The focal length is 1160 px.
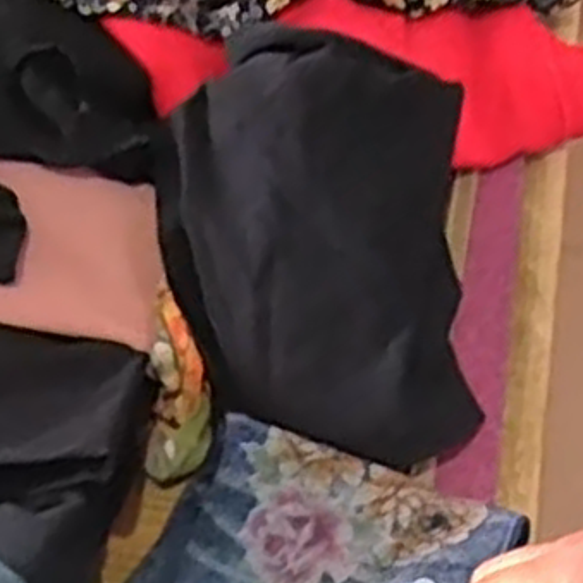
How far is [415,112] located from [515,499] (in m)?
0.23

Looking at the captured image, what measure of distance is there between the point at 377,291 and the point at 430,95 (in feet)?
0.42

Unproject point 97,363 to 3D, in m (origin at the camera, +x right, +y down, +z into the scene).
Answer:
(-0.101, 0.038, 0.600)

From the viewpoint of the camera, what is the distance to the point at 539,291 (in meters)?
0.73

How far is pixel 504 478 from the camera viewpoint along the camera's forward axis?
65.6 centimetres

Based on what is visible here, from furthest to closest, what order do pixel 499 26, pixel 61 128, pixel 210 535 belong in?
pixel 499 26 → pixel 61 128 → pixel 210 535

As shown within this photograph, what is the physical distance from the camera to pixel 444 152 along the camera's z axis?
66.9 cm

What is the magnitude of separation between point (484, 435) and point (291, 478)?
0.13m

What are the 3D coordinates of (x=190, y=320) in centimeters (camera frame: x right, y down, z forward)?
(-5.6, 1.6, 63.6)

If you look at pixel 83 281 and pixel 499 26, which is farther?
pixel 499 26

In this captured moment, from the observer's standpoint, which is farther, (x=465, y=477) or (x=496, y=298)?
(x=496, y=298)

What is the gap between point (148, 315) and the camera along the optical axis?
640mm

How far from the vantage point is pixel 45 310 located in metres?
0.63

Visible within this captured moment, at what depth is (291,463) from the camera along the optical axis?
601 millimetres

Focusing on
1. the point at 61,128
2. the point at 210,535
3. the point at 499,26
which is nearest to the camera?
the point at 210,535

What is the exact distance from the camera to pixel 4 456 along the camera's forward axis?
56.3 cm

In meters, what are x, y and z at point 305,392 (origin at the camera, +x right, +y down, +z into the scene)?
(0.007, 0.054, 0.617)

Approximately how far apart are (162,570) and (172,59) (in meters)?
0.31

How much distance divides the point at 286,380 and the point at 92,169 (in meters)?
0.17

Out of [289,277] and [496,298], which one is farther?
[496,298]

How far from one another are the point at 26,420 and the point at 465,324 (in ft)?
0.88

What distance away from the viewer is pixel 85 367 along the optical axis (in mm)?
599

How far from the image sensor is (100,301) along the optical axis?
63.5cm
